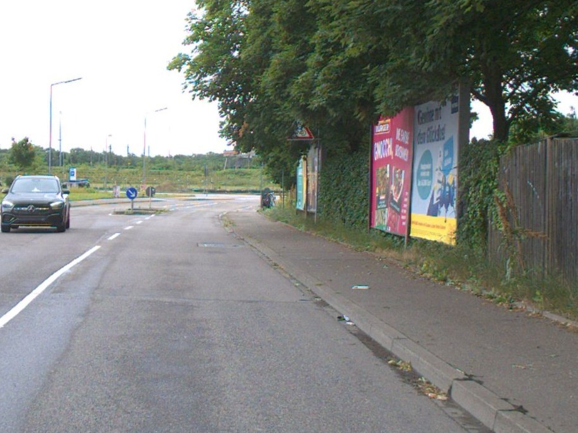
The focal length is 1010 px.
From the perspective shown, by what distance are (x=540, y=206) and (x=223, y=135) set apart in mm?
18880

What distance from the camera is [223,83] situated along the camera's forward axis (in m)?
30.2

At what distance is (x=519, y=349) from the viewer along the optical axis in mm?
9086

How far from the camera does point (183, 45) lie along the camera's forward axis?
2941cm

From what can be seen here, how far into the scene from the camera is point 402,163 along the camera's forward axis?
2192cm

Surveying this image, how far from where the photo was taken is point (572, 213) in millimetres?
12902

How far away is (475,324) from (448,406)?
347 cm

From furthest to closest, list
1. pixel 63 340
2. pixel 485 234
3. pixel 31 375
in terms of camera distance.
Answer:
1. pixel 485 234
2. pixel 63 340
3. pixel 31 375

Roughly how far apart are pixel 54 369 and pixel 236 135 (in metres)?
23.5

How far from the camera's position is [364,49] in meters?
15.6

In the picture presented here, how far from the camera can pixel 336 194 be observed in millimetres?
29138

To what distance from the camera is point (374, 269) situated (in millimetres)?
17114

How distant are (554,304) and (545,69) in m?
9.20

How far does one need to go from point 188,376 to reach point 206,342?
1656mm

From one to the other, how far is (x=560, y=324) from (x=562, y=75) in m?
9.36

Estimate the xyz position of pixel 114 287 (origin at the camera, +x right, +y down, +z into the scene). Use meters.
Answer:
(-2.38, 0.92, 13.74)

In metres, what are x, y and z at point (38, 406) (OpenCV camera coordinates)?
(-1.67, 1.21, 6.68)

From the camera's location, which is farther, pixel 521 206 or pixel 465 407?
pixel 521 206

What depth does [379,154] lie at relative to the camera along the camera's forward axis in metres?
23.8

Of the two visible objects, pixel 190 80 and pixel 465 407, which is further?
pixel 190 80

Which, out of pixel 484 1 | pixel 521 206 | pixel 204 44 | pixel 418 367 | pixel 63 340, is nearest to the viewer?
pixel 418 367

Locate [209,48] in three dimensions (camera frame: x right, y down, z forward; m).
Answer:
(-2.23, -4.54, 28.51)
